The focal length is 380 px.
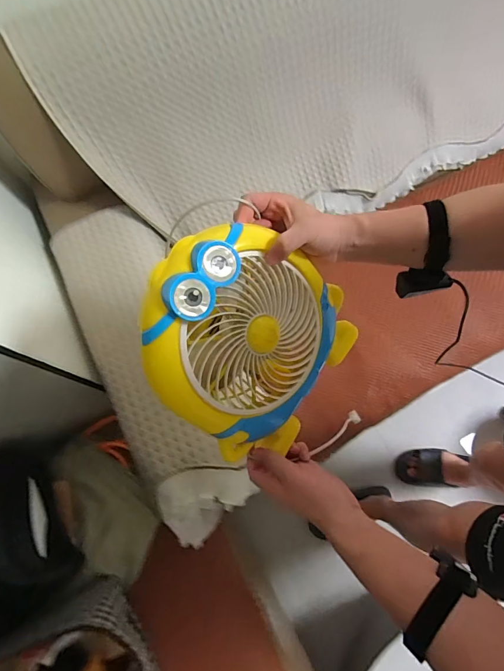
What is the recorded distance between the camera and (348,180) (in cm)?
109.7

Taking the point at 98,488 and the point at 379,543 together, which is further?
the point at 98,488

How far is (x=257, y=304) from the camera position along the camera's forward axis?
0.418 meters

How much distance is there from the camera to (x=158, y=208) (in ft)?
3.126

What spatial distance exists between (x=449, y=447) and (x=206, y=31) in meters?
1.450

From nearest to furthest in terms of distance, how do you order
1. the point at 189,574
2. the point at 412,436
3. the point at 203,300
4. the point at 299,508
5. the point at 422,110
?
the point at 203,300
the point at 299,508
the point at 189,574
the point at 422,110
the point at 412,436

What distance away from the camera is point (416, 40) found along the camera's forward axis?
1088 mm

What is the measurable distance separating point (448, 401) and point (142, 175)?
1.269 m

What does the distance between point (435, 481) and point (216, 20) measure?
1417mm

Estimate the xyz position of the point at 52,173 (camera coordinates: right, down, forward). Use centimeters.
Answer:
(-41.8, -34.4, 83.4)

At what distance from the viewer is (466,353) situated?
100.0 centimetres

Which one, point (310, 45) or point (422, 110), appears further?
point (422, 110)

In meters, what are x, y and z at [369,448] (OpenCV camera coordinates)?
(0.445, 0.423, 1.376)

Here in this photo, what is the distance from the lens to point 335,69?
0.909 m

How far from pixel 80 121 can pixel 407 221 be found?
2.281 ft

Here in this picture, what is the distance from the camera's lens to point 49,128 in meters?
0.769

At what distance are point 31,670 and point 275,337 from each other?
2.785 ft

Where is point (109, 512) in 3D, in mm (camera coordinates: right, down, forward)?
(-309, 392, 867)

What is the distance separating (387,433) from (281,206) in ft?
3.863

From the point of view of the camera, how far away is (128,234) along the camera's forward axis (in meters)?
0.886

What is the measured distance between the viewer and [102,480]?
0.885 meters

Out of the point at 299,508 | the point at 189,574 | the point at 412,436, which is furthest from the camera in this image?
the point at 412,436
